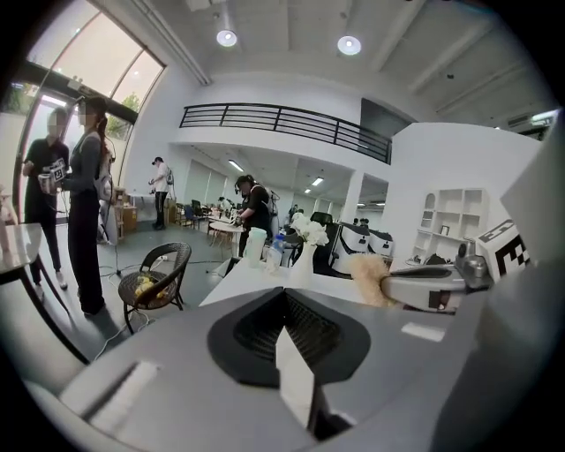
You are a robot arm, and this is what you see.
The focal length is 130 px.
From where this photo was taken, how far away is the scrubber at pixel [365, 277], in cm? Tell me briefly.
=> The estimated depth of the scrubber at pixel [365, 277] from the camera is 14 centimeters.
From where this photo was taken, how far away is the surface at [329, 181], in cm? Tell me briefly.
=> The estimated depth of the surface at [329, 181] from the camera is 437 centimeters.
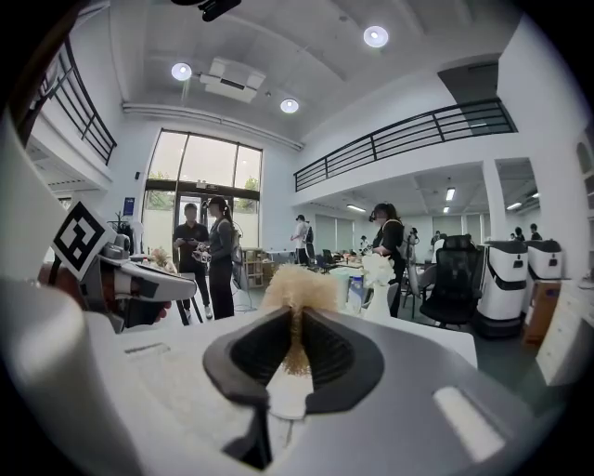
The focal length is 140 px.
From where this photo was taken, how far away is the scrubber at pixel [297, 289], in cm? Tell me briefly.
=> The estimated depth of the scrubber at pixel [297, 289] from the camera is 11 centimeters.
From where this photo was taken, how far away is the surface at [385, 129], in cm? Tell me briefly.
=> The estimated depth of the surface at [385, 129] from the camera is 254 centimeters.
